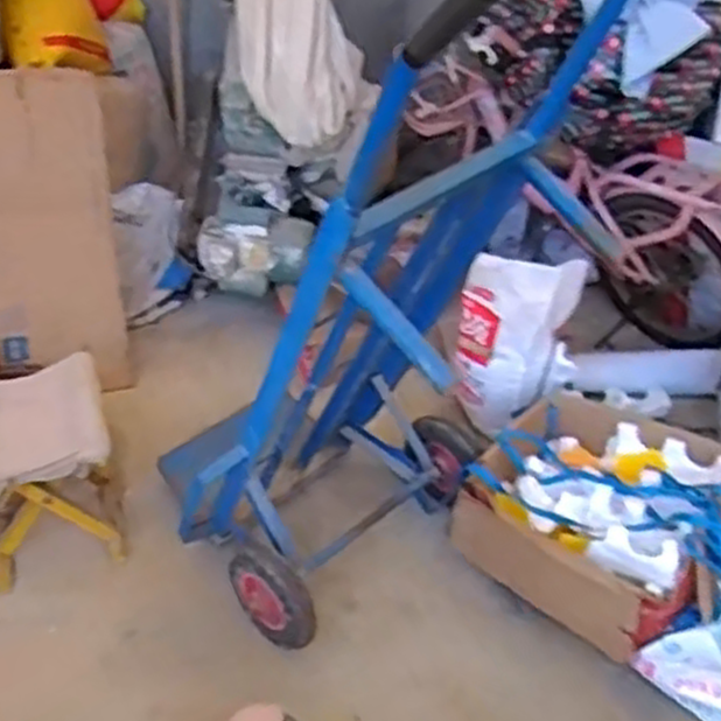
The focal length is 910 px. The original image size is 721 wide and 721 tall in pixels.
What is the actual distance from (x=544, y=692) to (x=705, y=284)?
1191 mm

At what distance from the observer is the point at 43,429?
1.658 meters

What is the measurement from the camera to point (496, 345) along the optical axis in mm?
1981

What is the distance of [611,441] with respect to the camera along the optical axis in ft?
5.983

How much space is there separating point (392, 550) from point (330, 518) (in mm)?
175

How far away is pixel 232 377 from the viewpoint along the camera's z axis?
2.241 meters

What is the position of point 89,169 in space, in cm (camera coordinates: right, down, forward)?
(-65.9, -46.4, 216.0)

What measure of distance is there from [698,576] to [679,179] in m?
0.918

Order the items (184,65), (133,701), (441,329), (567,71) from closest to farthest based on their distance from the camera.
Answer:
(567,71)
(133,701)
(441,329)
(184,65)

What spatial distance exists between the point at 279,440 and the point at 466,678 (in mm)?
530

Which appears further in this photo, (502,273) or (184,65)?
(184,65)

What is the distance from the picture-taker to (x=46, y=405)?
172.3cm

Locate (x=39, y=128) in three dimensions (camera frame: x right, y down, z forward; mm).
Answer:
(-757, -546, 2082)

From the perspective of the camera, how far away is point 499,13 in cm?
198.3

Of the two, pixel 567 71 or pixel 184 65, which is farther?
pixel 184 65

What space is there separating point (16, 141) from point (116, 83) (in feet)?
1.157

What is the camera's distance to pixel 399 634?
5.525ft

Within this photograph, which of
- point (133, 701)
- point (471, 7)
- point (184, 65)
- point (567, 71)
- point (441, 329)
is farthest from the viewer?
point (184, 65)

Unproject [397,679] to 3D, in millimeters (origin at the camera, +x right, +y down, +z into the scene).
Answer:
(63, 566, 1630)

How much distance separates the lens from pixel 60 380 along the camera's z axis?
69.84 inches

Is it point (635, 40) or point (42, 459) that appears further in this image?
point (635, 40)

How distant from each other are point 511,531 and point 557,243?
1055 millimetres

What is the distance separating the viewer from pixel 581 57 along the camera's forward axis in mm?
1225
